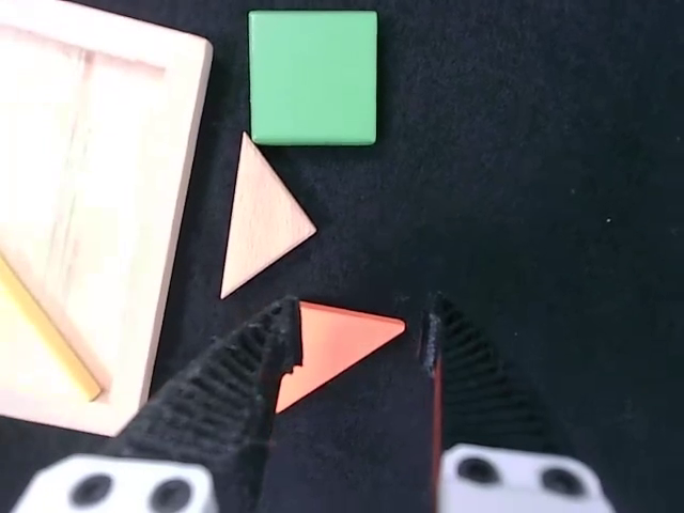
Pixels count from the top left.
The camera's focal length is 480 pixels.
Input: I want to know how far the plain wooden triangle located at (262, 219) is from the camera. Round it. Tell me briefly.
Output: I'd say 0.14m.
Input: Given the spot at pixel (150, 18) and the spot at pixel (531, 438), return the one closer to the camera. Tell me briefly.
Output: Pretty sure it's the spot at pixel (531, 438).
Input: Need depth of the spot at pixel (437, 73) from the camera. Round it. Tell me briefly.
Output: The spot at pixel (437, 73) sits about 0.15m away.
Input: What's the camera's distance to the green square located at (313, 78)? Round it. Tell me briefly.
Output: About 0.14m from the camera.
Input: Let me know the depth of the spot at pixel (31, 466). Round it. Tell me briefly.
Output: About 0.16m.
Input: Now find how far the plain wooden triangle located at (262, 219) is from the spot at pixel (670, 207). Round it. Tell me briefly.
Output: I get 0.13m.
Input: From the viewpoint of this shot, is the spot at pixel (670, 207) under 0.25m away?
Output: Yes.
